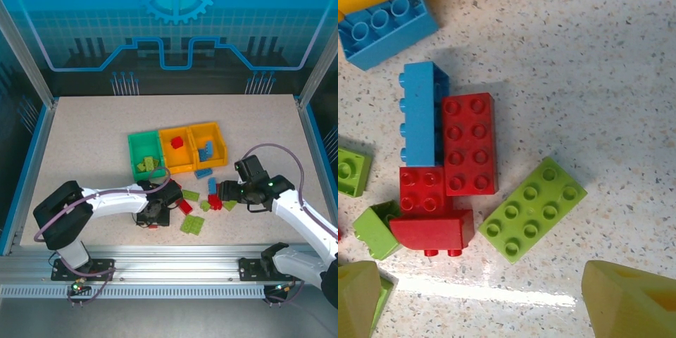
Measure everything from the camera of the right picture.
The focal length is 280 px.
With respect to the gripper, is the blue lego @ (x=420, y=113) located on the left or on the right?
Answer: left
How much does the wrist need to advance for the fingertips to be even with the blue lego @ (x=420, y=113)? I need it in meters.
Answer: 0.098m
